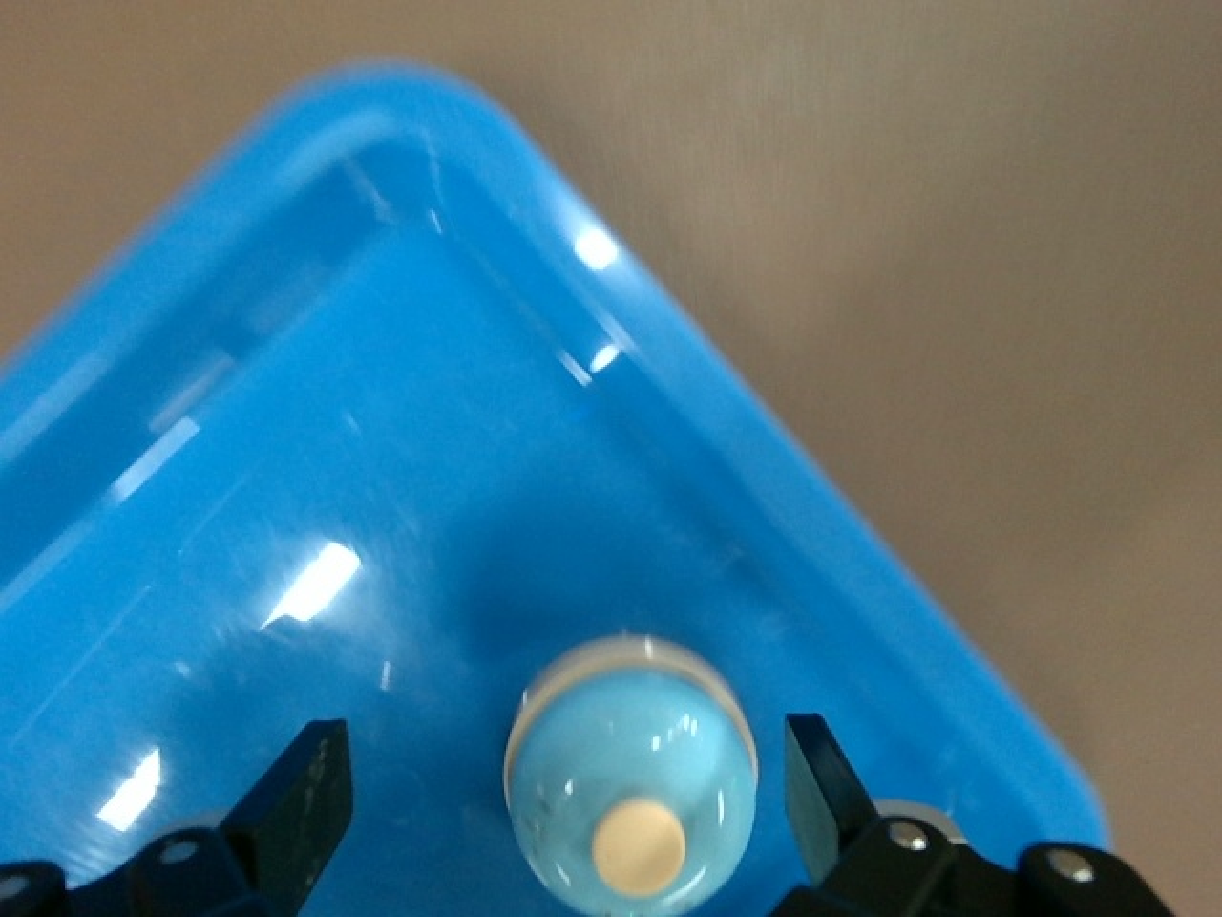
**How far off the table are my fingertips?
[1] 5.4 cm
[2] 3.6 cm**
2

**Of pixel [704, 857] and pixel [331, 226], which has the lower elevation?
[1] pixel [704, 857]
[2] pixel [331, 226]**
2

